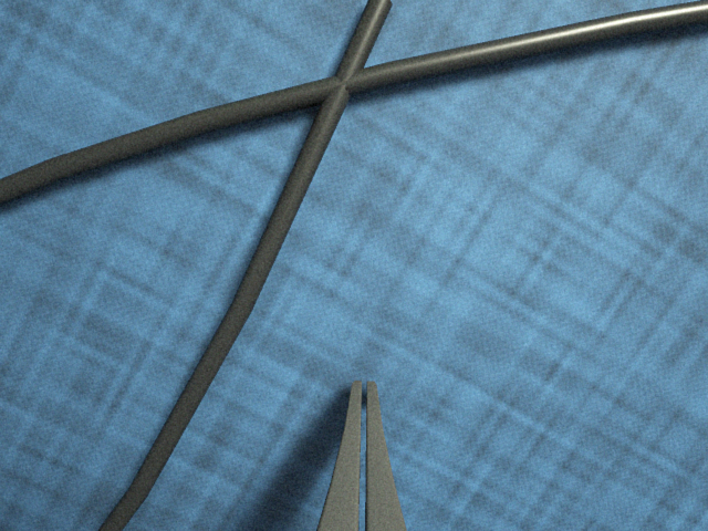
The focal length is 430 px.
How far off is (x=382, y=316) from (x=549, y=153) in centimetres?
4.7

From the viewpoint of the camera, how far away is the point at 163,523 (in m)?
0.096

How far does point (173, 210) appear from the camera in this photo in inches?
3.33

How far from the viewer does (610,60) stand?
8.4 cm

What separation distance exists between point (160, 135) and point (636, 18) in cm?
8.9

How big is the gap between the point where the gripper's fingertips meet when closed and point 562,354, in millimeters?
44

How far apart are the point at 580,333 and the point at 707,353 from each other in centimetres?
3.0

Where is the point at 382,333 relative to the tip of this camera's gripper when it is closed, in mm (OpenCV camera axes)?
(4, -11, 0)

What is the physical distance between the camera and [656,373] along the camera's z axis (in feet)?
0.314

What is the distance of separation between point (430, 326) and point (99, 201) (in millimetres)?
70

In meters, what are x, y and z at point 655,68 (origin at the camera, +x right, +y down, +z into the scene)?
(0.059, -0.039, 0.085)

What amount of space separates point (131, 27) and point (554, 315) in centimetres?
10.0

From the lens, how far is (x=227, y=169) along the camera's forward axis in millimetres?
84

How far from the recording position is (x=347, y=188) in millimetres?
86

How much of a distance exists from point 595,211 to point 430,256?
0.035 metres

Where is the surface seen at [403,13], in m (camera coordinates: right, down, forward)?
(0.009, -0.047, 0.081)

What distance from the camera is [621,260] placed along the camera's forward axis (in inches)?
3.59

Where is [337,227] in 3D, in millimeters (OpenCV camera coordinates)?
(-3, -8, 87)

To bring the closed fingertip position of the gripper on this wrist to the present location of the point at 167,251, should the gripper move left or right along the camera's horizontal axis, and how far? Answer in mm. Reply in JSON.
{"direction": "left", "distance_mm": 39}

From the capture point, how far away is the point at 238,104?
7.8 centimetres

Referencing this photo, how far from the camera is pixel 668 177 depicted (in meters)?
0.089
